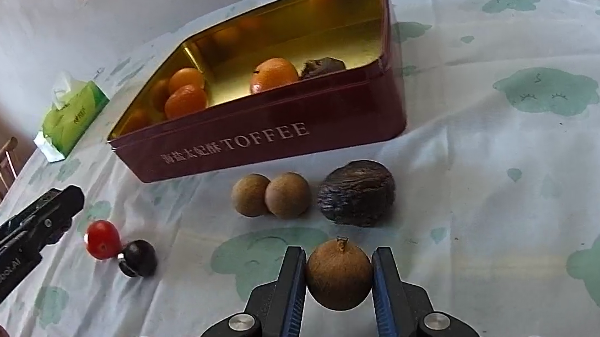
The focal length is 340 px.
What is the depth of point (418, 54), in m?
0.25
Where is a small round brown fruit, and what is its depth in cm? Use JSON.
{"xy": [339, 275], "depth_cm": 10.5}
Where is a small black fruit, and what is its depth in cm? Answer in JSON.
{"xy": [137, 258], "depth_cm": 18.1}
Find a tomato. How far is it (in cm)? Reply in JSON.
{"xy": [101, 239], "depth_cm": 20.3}
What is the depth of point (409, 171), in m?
0.18
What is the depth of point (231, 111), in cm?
19.4
